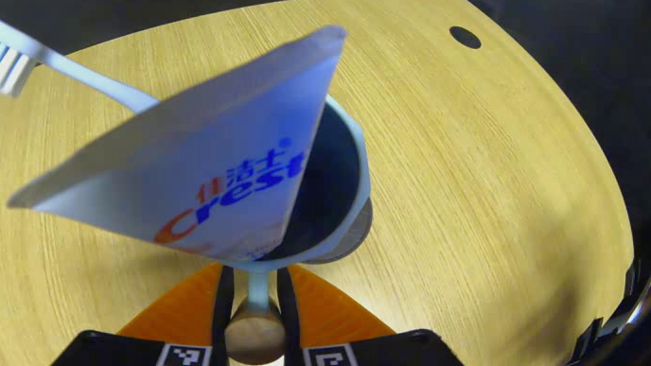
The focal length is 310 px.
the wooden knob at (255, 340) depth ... 9.0 cm
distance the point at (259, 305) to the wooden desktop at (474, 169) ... 30.5 cm
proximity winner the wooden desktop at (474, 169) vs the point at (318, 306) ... the point at (318, 306)
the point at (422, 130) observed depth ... 33.8 cm
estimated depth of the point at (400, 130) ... 33.0 cm
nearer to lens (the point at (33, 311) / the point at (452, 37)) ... the point at (33, 311)
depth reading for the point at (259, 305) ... 10.8 cm
